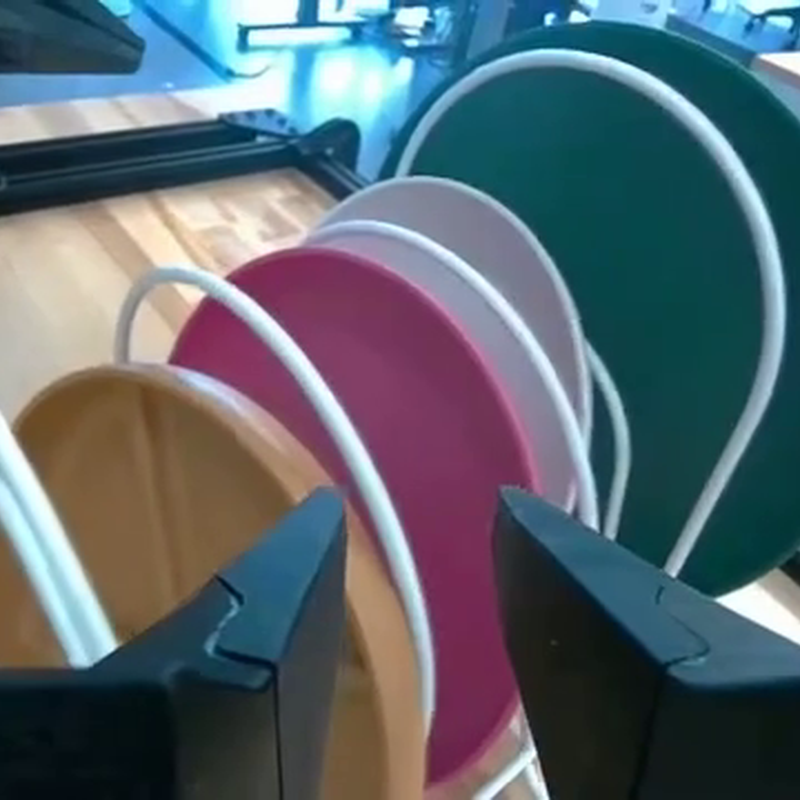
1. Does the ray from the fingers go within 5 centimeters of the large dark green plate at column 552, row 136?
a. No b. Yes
a
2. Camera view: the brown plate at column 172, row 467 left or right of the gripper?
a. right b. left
b
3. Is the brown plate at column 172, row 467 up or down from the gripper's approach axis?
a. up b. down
b
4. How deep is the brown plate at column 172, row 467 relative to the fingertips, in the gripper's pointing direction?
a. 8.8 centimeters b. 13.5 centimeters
a
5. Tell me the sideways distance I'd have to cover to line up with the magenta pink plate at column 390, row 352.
0.6 centimeters left
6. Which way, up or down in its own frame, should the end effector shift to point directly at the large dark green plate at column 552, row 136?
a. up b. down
a
